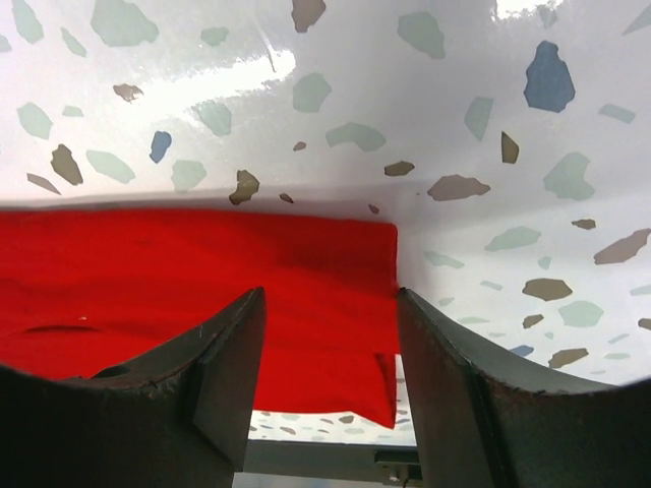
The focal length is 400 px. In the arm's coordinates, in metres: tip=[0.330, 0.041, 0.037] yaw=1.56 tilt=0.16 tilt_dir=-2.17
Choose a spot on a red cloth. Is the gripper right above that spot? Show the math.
Red cloth: pixel (100, 287)
Where the gripper would land: (338, 248)
Error right in the picture ≈ -0.122 m
Error up in the picture ≈ -0.039 m
Picture right, in the arm's axes = (cos(yaw), sin(yaw)) = (cos(1.56), sin(1.56)) = (0.011, 1.000)
Picture up, in the arm's axes = (-sin(yaw), cos(yaw)) = (-1.000, 0.011)
Move = error right · picture right + error up · picture up = -0.122 · (0.011, 1.000) + (-0.039) · (-1.000, 0.011) = (0.038, -0.122) m
Goal = tip + move = (0.330, 0.041) + (0.038, -0.122) = (0.368, -0.081) m
Length of the move = √(0.038² + (-0.122)²) = 0.128 m
Lined up (within 0.02 m)? 0.128 ≥ 0.02, so no
